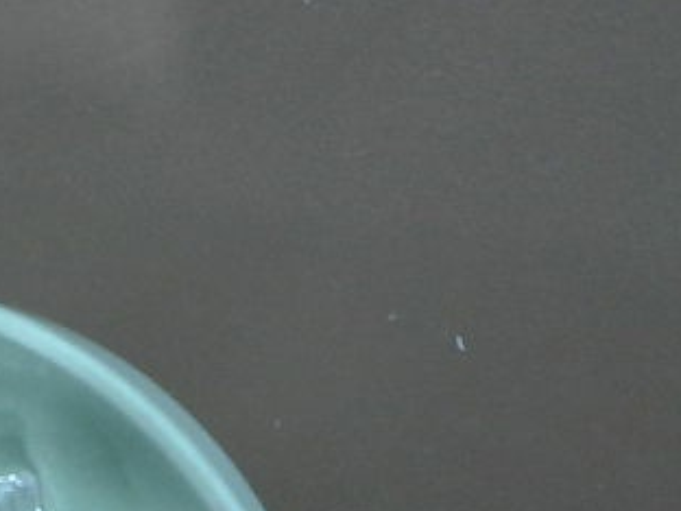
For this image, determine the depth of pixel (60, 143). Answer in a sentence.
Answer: The range from the camera to pixel (60, 143) is 20.3 centimetres.
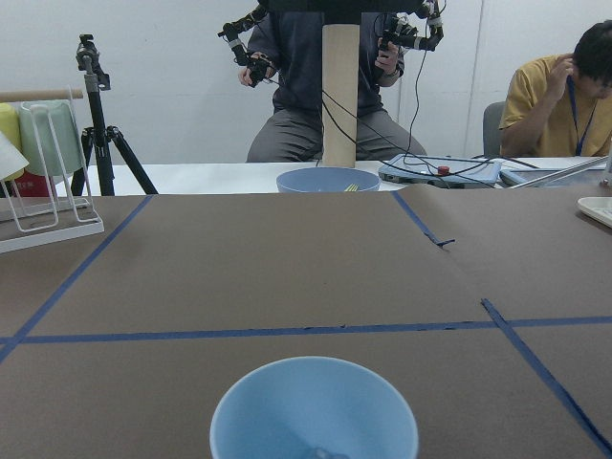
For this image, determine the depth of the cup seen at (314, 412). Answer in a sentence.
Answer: The range from the camera to the cup seen at (314, 412) is 20.6 centimetres.
